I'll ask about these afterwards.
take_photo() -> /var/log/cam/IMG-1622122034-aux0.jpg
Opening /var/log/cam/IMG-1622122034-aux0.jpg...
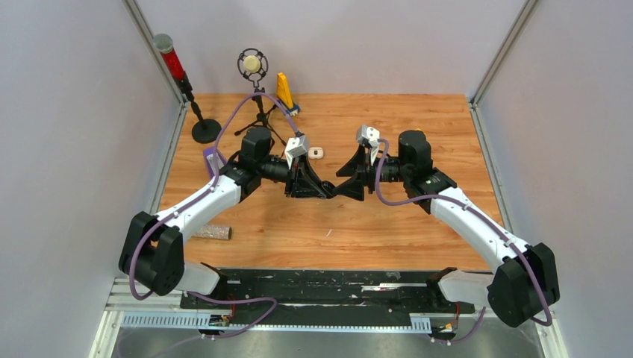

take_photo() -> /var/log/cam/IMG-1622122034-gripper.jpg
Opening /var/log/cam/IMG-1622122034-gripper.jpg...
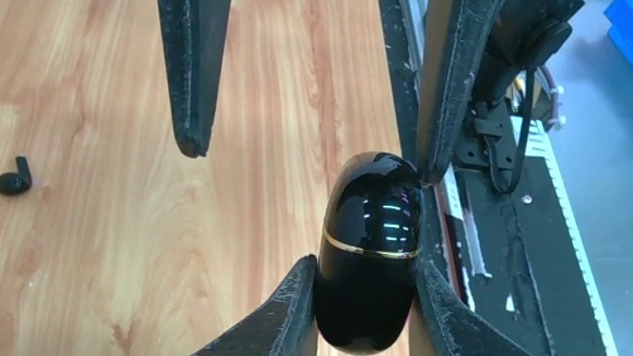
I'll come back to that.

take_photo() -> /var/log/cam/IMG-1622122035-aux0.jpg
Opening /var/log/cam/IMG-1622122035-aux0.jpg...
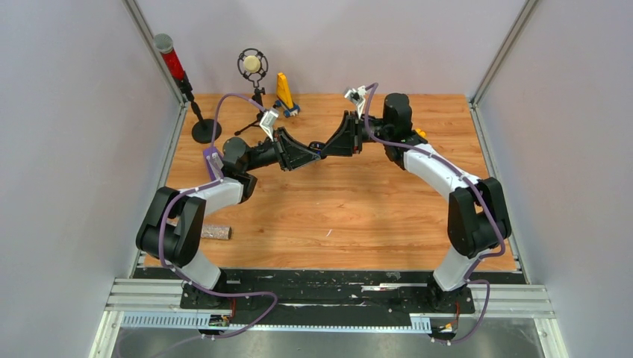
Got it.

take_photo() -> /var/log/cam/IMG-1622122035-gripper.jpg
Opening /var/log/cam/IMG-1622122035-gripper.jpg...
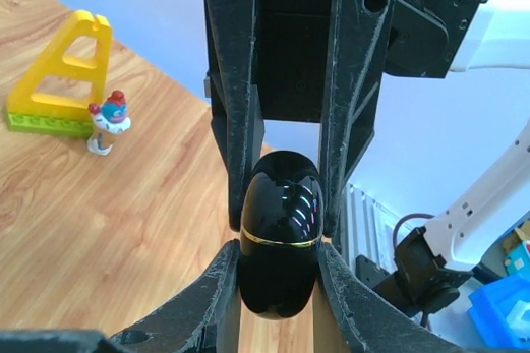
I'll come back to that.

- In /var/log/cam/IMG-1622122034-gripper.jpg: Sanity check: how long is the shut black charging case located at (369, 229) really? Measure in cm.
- The overall length of the shut black charging case located at (369, 229) works out to 4.5 centimetres.
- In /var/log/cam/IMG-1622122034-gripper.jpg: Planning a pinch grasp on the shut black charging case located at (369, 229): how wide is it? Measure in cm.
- Edge to edge, the shut black charging case located at (369, 229) spans 2.0 centimetres.
